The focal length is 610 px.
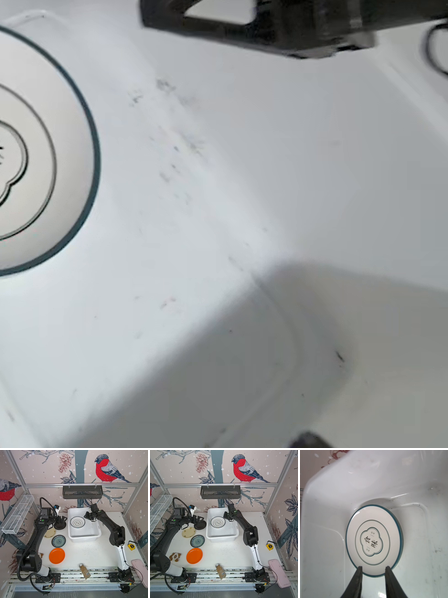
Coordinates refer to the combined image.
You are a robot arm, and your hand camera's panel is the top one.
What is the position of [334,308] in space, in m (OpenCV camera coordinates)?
(0.066, 0.050, 0.502)

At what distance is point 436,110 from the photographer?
416 mm

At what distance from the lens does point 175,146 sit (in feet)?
1.631

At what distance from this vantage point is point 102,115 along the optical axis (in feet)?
1.548

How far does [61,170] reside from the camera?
41.4 centimetres

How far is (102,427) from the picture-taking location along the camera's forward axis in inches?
15.29

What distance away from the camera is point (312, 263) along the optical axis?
501 mm

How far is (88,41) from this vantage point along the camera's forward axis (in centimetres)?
49.1

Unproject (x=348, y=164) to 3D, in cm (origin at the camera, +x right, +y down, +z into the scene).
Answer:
(7.2, -3.9, 45.2)

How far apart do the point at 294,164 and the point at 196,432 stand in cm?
17.8

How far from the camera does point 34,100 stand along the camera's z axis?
0.422 metres

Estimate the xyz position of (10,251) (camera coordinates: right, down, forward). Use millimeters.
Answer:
(-126, 19, 370)

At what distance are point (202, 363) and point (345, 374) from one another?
0.346 feet

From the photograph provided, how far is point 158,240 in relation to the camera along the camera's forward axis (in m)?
0.458

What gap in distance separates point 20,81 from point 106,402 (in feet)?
0.674
